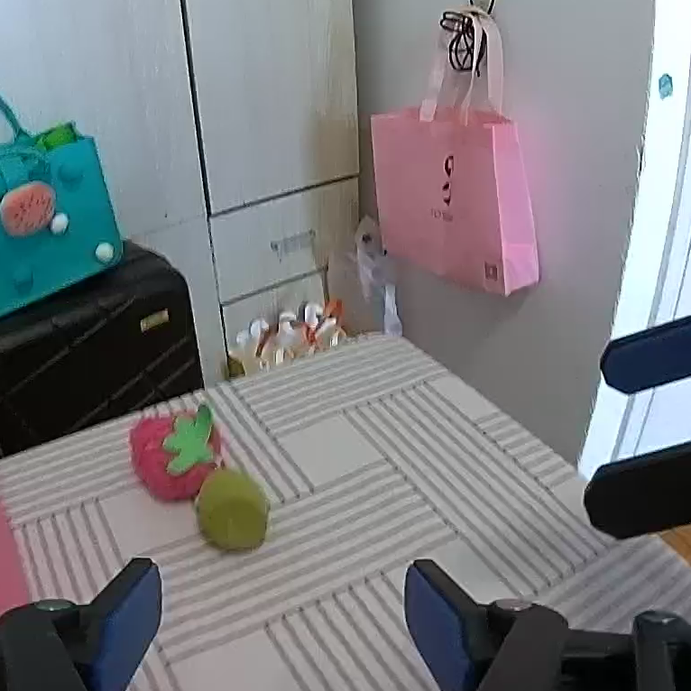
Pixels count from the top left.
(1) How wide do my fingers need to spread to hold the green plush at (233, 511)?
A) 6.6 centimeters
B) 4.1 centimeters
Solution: B) 4.1 centimeters
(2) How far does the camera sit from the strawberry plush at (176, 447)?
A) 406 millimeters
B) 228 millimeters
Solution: A) 406 millimeters
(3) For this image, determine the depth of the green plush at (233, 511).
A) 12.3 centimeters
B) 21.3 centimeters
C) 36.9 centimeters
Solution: C) 36.9 centimeters
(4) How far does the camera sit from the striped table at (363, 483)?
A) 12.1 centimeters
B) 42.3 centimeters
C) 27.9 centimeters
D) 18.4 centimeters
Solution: B) 42.3 centimeters
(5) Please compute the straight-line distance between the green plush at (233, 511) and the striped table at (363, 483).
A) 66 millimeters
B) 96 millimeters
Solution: B) 96 millimeters
